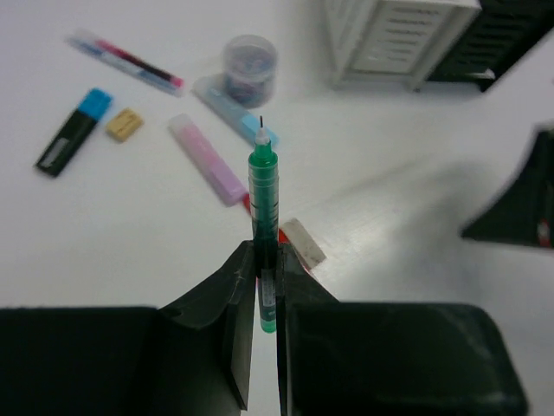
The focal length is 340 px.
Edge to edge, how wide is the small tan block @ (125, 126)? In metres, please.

0.037 metres

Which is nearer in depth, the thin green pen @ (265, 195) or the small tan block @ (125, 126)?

the thin green pen

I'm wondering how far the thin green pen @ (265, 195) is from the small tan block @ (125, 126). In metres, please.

0.301 metres

